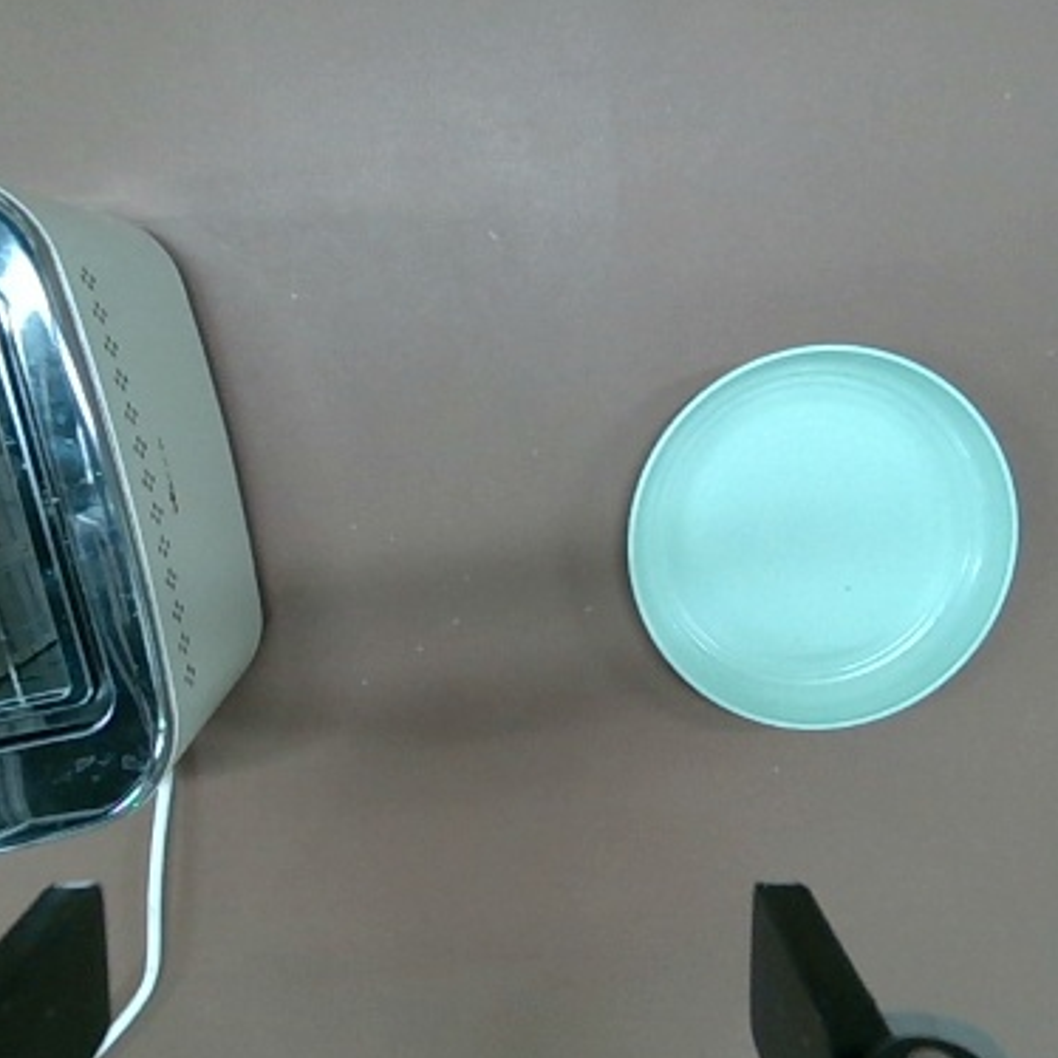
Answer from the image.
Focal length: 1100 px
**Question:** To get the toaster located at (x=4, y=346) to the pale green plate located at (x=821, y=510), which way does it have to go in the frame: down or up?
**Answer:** Down

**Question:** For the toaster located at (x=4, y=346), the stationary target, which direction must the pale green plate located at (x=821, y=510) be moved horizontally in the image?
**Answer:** Left

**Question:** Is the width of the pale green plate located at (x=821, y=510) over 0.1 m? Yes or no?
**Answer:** Yes

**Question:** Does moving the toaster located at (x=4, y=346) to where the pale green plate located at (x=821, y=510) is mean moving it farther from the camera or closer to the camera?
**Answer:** Farther

